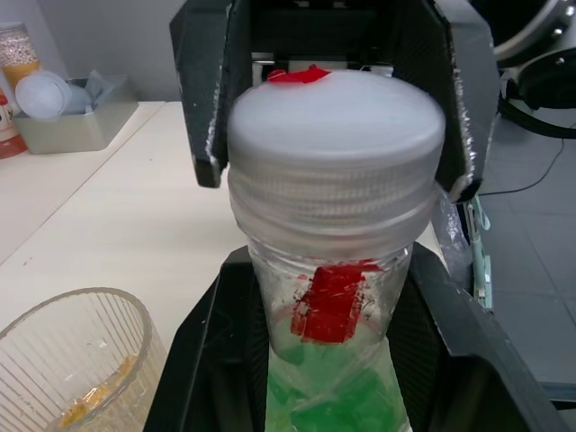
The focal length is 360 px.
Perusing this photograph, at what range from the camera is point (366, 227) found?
2.04 inches

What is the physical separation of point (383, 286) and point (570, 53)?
0.220 m

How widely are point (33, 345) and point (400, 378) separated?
6.86 inches

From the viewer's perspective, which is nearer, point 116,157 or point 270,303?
point 270,303

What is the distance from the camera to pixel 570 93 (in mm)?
205

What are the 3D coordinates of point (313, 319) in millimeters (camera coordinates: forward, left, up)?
(64, -5, -19)

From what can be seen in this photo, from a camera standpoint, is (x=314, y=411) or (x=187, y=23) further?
(x=314, y=411)

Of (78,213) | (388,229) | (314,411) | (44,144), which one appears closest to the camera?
(388,229)

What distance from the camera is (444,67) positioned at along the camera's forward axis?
6.2cm

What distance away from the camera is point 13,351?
0.515 ft

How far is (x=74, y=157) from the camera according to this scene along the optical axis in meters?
0.486

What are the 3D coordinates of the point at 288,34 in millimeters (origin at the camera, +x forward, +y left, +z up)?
(98, 0, 50)

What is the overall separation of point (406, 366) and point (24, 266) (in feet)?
1.216

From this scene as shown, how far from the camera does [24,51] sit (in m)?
0.518

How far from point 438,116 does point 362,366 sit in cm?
5.5

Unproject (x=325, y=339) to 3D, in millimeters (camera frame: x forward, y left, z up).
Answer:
(68, -7, -24)

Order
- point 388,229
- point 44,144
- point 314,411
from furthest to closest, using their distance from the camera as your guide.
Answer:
point 44,144 → point 314,411 → point 388,229

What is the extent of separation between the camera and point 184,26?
64 millimetres

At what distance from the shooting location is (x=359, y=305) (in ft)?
0.204

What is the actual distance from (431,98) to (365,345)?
0.159 feet

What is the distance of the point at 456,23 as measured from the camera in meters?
0.063

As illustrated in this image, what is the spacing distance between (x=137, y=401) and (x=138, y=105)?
601 millimetres

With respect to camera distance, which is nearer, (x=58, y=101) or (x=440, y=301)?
(x=440, y=301)
